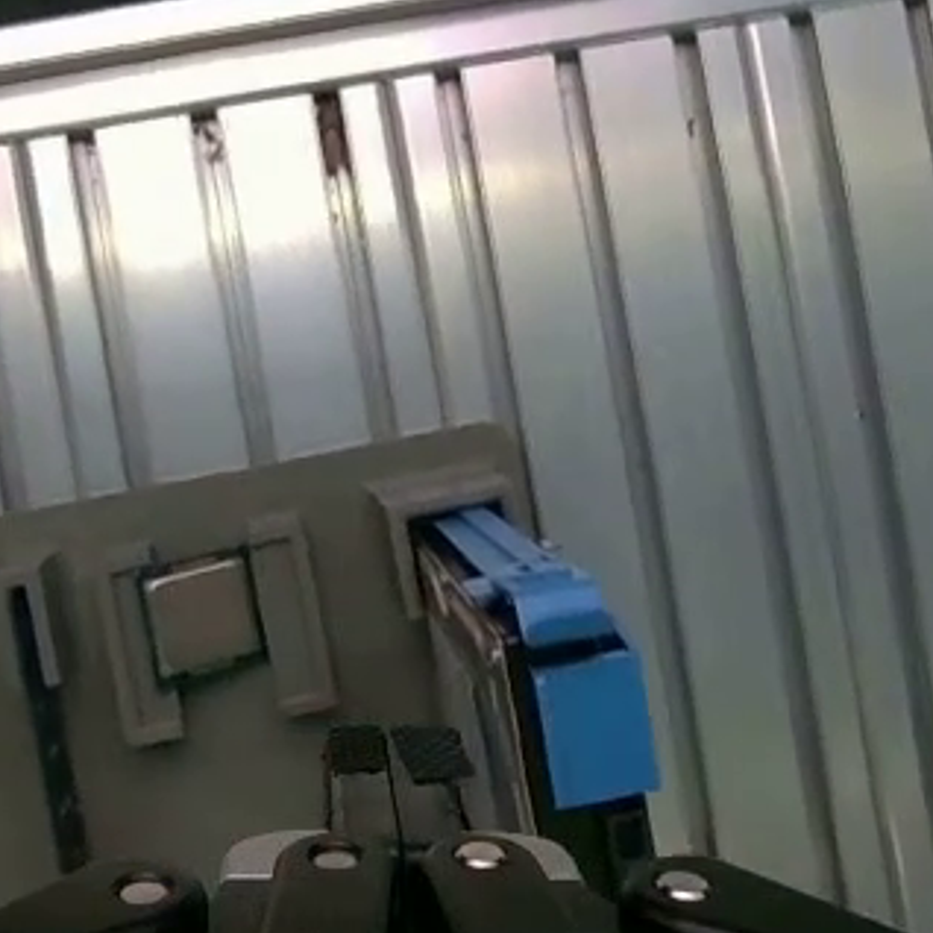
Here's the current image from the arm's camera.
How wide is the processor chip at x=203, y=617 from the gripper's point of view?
~3 cm

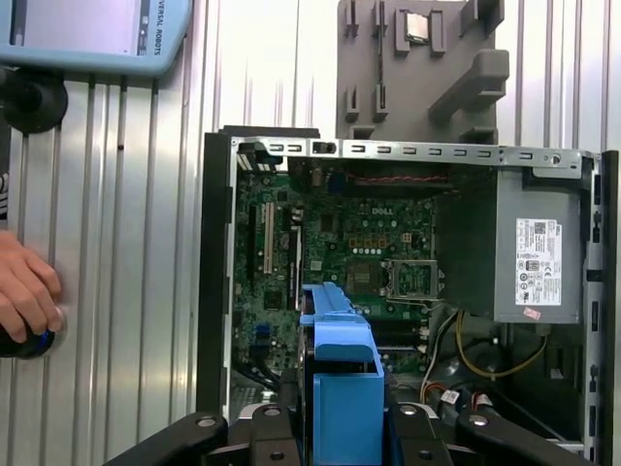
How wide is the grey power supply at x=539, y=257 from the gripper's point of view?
~15 cm

